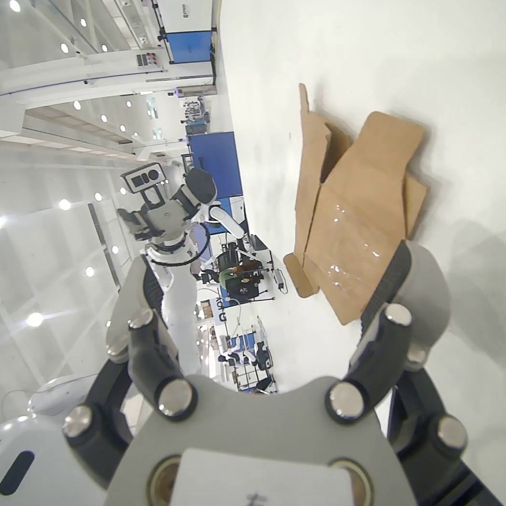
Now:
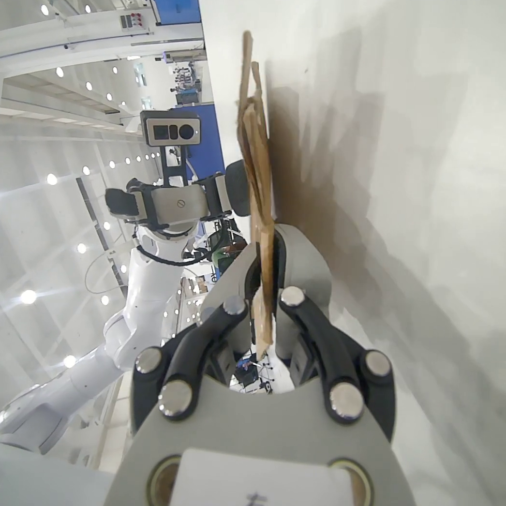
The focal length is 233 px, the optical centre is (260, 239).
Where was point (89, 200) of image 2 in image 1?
[100, 225]
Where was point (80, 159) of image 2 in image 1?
[93, 186]
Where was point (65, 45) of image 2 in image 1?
[85, 81]
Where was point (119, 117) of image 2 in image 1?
[131, 147]
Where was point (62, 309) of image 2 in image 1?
[67, 332]
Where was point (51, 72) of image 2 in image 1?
[69, 105]
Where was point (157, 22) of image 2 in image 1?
[170, 61]
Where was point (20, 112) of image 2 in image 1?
[38, 142]
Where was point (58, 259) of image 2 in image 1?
[66, 281]
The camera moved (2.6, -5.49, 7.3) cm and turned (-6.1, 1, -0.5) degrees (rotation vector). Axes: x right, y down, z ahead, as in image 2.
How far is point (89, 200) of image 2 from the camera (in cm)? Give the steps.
Match in image 1: (100, 225)
Lens distortion: too large to triangulate
Estimated depth ~ 568.6 cm
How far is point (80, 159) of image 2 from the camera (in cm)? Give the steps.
Match in image 1: (93, 186)
Lens distortion: too large to triangulate
Estimated depth ~ 562.9 cm
